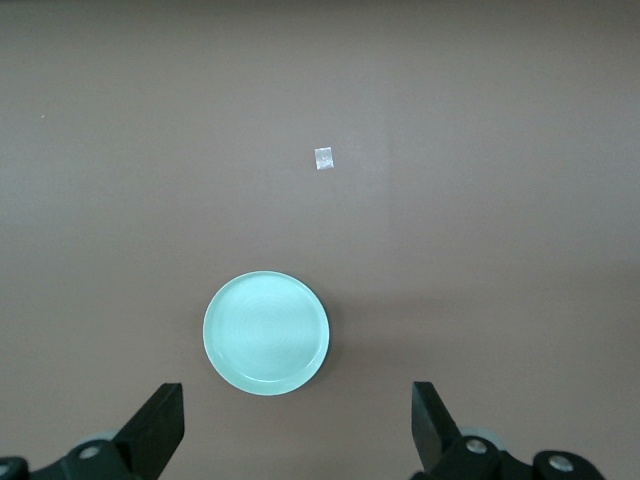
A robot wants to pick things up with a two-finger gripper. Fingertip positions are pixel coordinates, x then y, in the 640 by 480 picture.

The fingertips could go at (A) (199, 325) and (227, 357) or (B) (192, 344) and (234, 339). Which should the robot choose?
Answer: B

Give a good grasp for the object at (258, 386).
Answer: [[305, 353], [327, 366]]

